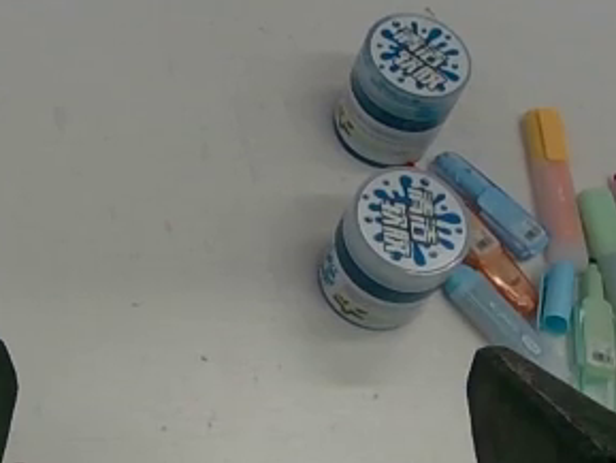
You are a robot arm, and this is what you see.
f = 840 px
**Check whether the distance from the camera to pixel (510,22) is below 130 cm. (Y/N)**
Y

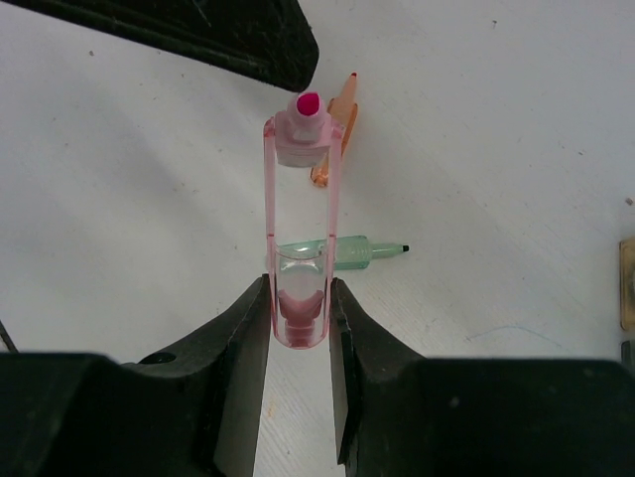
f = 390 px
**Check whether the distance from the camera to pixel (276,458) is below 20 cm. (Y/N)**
N

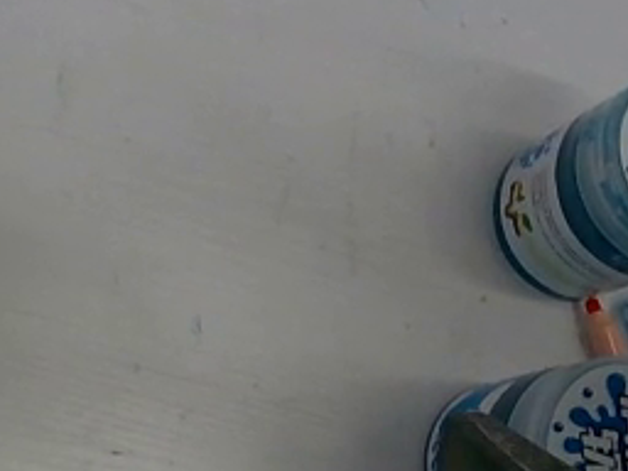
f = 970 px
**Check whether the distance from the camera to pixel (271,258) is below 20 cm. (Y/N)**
N

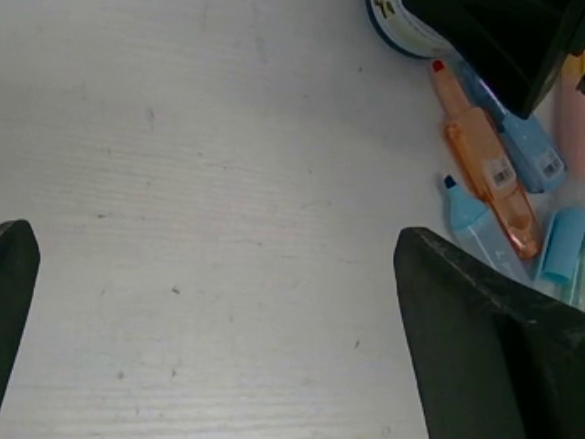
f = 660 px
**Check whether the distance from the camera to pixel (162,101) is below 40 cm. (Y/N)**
Y

